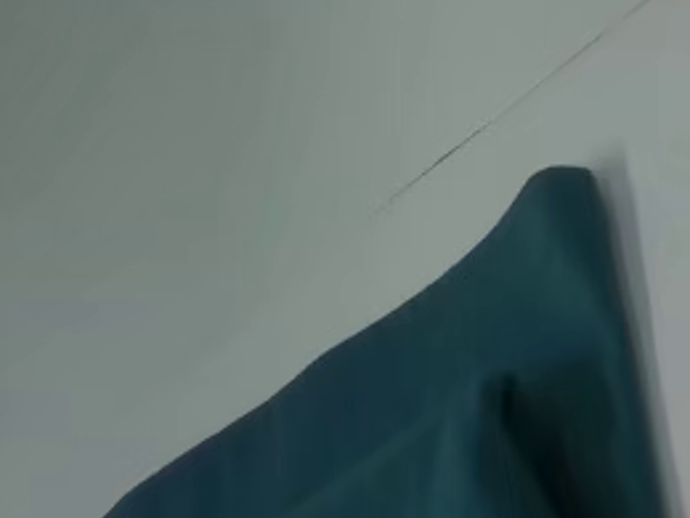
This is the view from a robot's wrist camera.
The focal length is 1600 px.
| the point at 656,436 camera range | 359 mm |
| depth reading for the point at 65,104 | 756 mm |
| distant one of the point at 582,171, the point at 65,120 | The point at 65,120 |
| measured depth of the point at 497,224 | 437 mm |
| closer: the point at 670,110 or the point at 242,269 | The point at 670,110 |
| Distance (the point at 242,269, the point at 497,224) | 132 mm |
